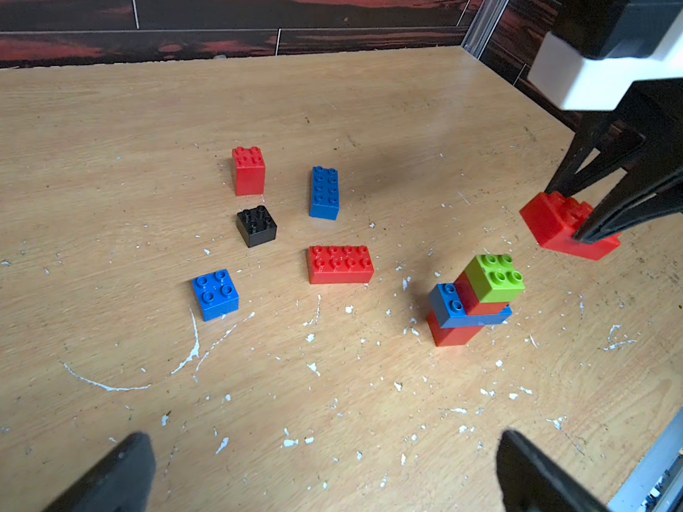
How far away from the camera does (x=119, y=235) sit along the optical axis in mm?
323

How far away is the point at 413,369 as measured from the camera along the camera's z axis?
1.082 feet

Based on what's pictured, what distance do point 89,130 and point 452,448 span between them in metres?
0.489

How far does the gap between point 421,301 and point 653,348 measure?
277 mm

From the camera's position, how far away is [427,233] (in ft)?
1.440

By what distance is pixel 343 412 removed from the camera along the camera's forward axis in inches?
11.42

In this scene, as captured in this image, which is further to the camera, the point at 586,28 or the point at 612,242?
the point at 612,242

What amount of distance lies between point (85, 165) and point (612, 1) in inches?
17.31

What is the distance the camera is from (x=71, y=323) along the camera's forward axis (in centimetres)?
26.8

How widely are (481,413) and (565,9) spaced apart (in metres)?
0.285

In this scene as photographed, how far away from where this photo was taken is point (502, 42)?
0.808 metres

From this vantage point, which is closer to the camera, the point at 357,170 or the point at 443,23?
the point at 357,170

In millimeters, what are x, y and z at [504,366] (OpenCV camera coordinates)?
(157, 101, 360)

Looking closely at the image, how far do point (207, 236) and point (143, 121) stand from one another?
0.640 feet

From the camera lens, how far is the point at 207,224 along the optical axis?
35.8 cm

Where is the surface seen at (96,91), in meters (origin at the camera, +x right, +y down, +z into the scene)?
(-0.321, -0.201, 0.431)

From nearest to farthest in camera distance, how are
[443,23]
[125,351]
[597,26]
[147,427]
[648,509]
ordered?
[597,26]
[147,427]
[125,351]
[648,509]
[443,23]

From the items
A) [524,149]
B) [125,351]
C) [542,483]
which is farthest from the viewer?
[524,149]

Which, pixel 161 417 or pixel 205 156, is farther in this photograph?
pixel 205 156

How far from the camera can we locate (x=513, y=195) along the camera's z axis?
1.761ft

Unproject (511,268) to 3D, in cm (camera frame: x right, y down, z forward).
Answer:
(13.6, 0.9, 29.8)

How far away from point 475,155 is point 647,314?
292 mm

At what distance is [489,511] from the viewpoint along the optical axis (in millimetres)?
280
